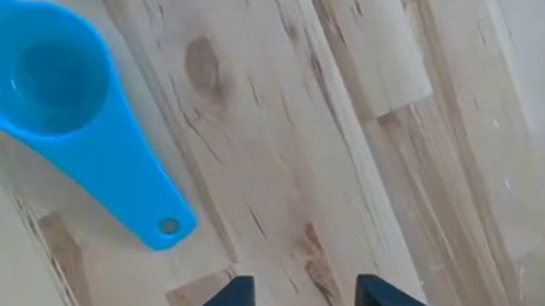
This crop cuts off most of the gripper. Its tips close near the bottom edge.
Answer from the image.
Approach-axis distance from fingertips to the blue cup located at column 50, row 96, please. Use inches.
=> ~5.7 inches
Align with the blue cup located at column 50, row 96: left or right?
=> left
